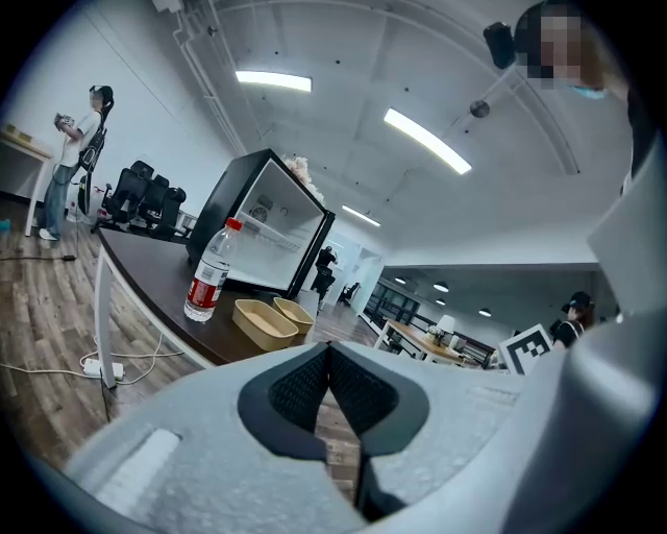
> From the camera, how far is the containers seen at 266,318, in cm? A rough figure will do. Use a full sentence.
The distance from the camera to the containers seen at 266,318 is 43 centimetres.
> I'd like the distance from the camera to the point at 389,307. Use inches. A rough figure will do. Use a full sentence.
The camera is separated from the point at 389,307 by 209 inches.
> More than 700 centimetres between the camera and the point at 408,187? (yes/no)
no
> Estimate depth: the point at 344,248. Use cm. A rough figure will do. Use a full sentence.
The point at 344,248 sits 537 centimetres from the camera.
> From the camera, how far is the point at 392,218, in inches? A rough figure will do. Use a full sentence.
Seen from the camera, the point at 392,218 lies at a depth of 200 inches.
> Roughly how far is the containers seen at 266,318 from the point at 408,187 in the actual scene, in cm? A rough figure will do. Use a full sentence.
The distance from the containers seen at 266,318 to the point at 408,187 is 433 centimetres.
